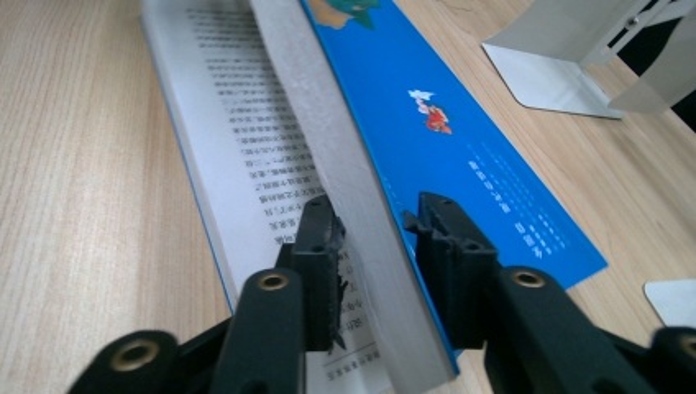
Depth difference? the open page located at (238, 107) vs. point (117, 299). Reply in plain English.
That's about 5.5 centimetres.
For the log: distance between point (166, 258) and the open page located at (238, 107)? Reply in plain English.
About 8.3 centimetres apart.
Give me the range from the camera to point (23, 35). Reply in plain English.
Close to 17.9 centimetres.
Determine whether point (274, 148) is located at a distance greater than 12 centimetres from the camera.
yes
what is distance of point (46, 56) to the camera
Reply in plain English.
About 17.6 centimetres from the camera.
what is distance of point (166, 258) to the camera
Reply in plain English.
Depth: 13.9 centimetres.
